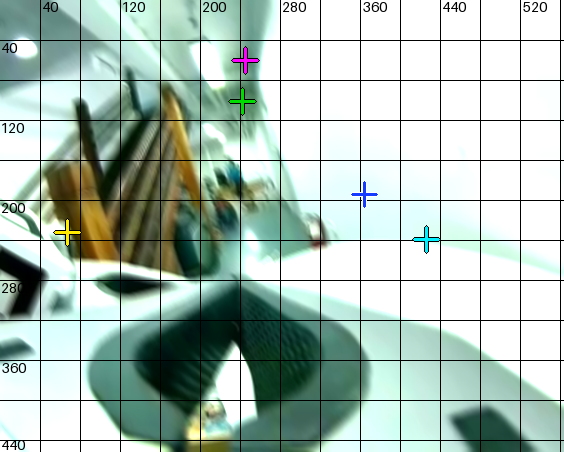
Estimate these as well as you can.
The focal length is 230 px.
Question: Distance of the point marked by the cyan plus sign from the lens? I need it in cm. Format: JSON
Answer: {"result_cm": 70.1}

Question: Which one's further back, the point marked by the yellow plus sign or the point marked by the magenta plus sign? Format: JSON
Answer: {"result": "point marked by the magenta plus sign"}

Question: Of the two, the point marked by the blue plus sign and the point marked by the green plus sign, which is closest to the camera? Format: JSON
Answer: {"result": "point marked by the blue plus sign"}

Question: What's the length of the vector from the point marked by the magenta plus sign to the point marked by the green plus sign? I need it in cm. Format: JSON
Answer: {"result_cm": 104.5}

